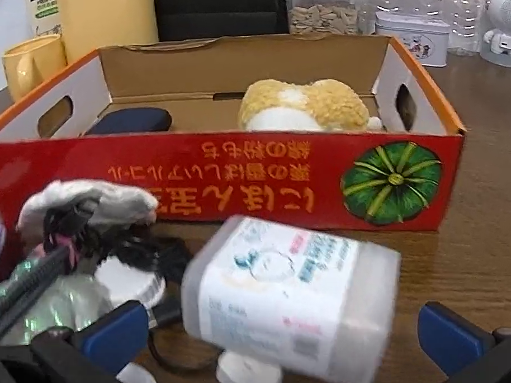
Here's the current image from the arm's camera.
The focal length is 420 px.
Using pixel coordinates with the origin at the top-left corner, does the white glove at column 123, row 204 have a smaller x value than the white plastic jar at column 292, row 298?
Yes

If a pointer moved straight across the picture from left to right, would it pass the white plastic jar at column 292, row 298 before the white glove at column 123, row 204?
No

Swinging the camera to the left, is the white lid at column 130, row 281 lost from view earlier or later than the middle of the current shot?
Later

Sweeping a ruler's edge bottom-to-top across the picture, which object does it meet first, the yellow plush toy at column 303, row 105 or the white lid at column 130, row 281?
The white lid

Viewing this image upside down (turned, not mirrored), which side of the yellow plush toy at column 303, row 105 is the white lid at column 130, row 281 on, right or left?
Right

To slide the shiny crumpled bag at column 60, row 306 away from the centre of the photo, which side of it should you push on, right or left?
Right

